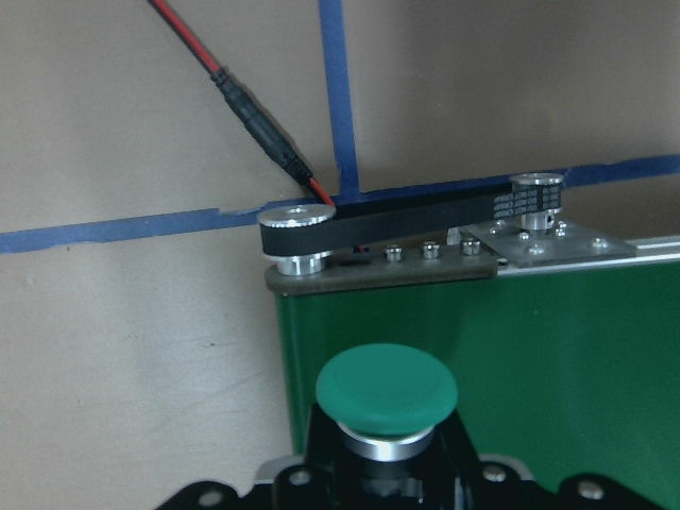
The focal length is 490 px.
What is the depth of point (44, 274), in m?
0.235
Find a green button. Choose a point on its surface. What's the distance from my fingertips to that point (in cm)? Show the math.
Where the fingertips would meet: at (381, 433), depth ≈ 16.0 cm
Green button: at (378, 388), depth ≈ 14.2 cm
Forward = object depth − fingertip depth = 14.2 − 16.0 = -1.8 cm
Right of the fingertips ≈ -0.2 cm
Down from the fingertips ≈ -2.0 cm
Total distance = √(forward² + right² + down²) = √((-1.8)² + (-0.2)² + (-2.0)²) = 2.7 cm
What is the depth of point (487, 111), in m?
0.230
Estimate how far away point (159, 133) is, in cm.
22.1
